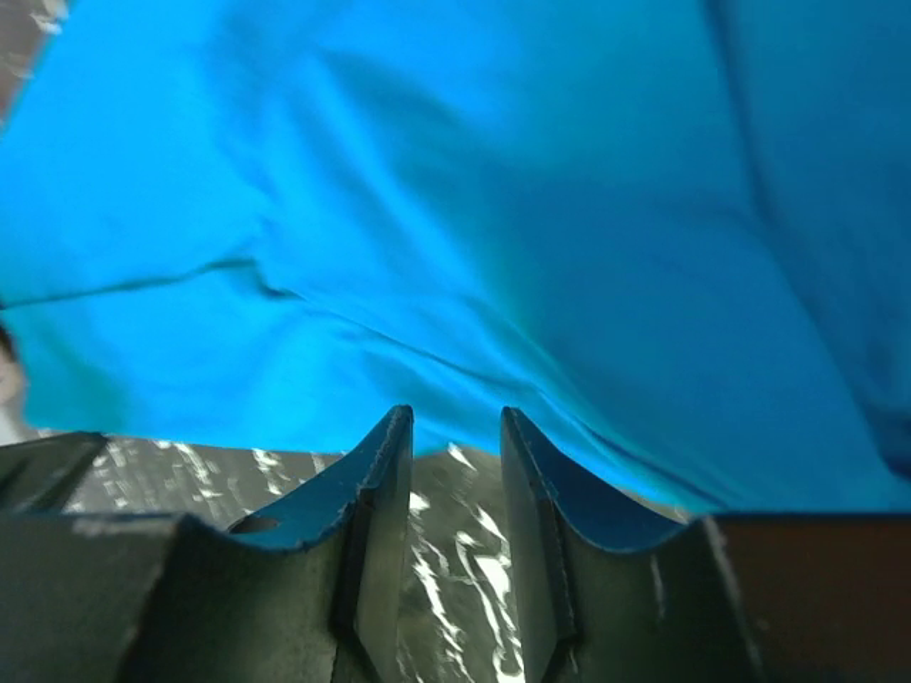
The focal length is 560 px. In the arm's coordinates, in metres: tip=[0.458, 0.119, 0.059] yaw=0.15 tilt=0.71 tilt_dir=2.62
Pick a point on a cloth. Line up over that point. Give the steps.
Cloth: at (618, 219)
Where the gripper would land: (525, 361)
Gap right in the image ≈ 0.026 m
Gap up in the image ≈ 0.049 m
Image right, in the arm's axes = (cos(yaw), sin(yaw)) = (cos(0.15), sin(0.15)) = (0.989, 0.149)
Image up, in the arm's axes = (-sin(yaw), cos(yaw)) = (-0.149, 0.989)
Move = gap right × image right + gap up × image up = 0.026 × (0.989, 0.149) + 0.049 × (-0.149, 0.989) = (0.018, 0.052) m
New position = tip + move = (0.458, 0.119) + (0.018, 0.052) = (0.476, 0.171) m
Length of the move = √(0.018² + 0.052²) = 0.055 m
Lined up already (within 0.02 m)? 0.055 ≥ 0.02, so no
